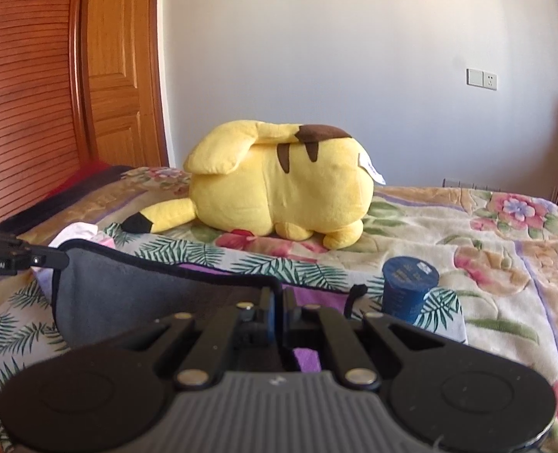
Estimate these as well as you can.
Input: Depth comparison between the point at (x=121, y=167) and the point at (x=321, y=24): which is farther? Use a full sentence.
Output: Given the point at (x=121, y=167) and the point at (x=321, y=24), the farther one from the lens is the point at (x=321, y=24).
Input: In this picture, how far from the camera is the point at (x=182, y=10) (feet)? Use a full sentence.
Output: In camera coordinates, the point at (x=182, y=10) has a depth of 4.6 feet.
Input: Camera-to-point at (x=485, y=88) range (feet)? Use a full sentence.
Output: From where the picture was taken, the point at (x=485, y=88) is about 3.3 feet away.
